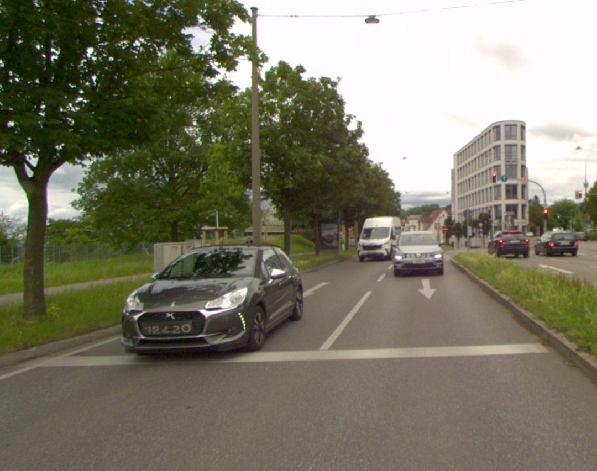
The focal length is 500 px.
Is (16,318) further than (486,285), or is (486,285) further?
(486,285)

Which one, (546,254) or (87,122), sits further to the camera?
(546,254)

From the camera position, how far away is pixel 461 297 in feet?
39.6

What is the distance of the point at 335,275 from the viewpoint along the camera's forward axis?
20486 mm

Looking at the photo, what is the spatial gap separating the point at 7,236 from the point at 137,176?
55.3m

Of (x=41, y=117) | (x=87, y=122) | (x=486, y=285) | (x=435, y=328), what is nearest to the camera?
(x=435, y=328)

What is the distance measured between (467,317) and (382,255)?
66.0ft

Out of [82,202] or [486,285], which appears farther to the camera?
[82,202]

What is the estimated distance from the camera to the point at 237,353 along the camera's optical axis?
6696 millimetres

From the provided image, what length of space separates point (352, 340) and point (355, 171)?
1876 cm

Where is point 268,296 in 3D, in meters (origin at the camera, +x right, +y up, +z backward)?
(-0.33, -0.92, -7.80)

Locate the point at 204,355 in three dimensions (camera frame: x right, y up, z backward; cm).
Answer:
(-102, -146, -655)

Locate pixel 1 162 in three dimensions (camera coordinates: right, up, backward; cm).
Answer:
(-468, 122, -990)

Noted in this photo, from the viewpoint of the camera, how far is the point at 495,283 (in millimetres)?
12464

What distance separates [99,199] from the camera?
3241cm

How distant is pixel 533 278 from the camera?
11144 mm

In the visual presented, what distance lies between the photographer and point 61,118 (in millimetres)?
8829

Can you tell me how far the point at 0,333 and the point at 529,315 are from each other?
8.77m

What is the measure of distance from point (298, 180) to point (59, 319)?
48.5 feet

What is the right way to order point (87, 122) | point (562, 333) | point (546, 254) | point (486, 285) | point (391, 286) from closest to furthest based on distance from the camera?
point (562, 333) < point (87, 122) < point (486, 285) < point (391, 286) < point (546, 254)

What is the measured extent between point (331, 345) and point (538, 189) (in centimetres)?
3701

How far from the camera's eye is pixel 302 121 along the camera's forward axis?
88.8 feet

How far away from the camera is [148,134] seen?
10153 millimetres
